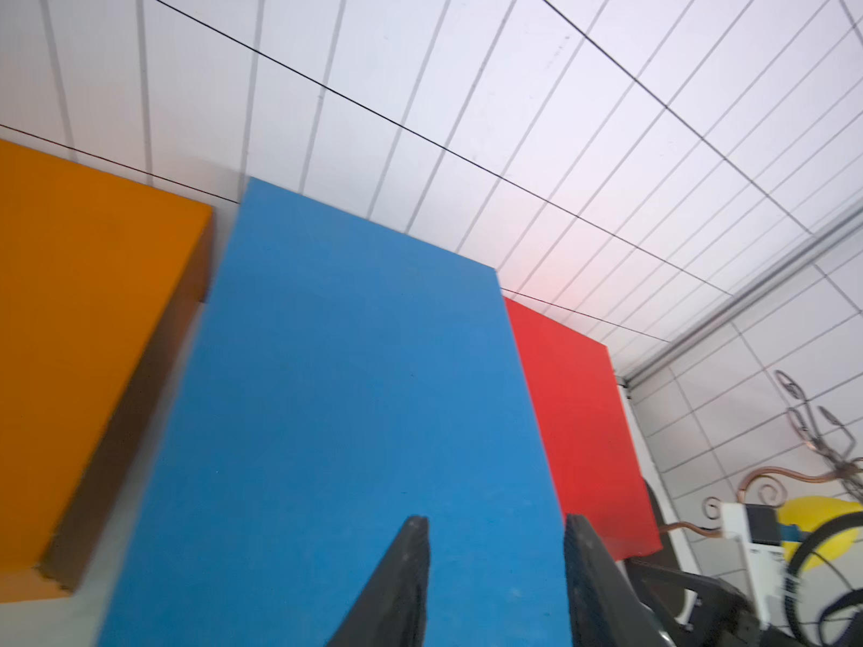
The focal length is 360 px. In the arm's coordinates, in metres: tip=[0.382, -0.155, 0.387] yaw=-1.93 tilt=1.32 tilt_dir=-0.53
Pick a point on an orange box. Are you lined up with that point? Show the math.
Orange box: at (63, 336)
Going straight down, the gripper lands at: (328, 619)
Offset right in the image ≈ -0.214 m
Offset up in the image ≈ 0.158 m
Image right, in the arm's axes = (cos(yaw), sin(yaw)) = (cos(-1.93), sin(-1.93)) = (-0.352, -0.936)
Image up, in the arm's axes = (-sin(yaw), cos(yaw)) = (0.936, -0.352)
Move = offset right * image right + offset up * image up = -0.214 * (-0.352, -0.936) + 0.158 * (0.936, -0.352) = (0.223, 0.145) m
Target = tip + move = (0.382, -0.155) + (0.223, 0.145) = (0.605, -0.010) m
Distance to move = sqrt(0.223^2 + 0.145^2) = 0.266 m
Lined up (within 0.02 m)? 0.266 >= 0.02, so no
